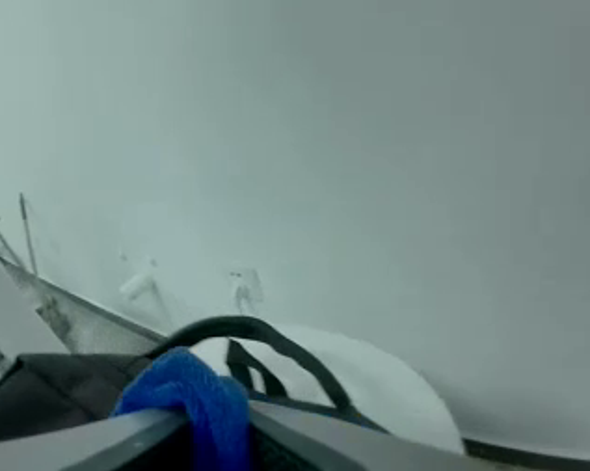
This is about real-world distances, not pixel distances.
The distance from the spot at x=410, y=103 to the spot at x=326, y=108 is 9.8 cm.
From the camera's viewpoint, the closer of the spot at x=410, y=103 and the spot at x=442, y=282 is the spot at x=410, y=103.
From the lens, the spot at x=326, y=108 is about 34.9 cm away.
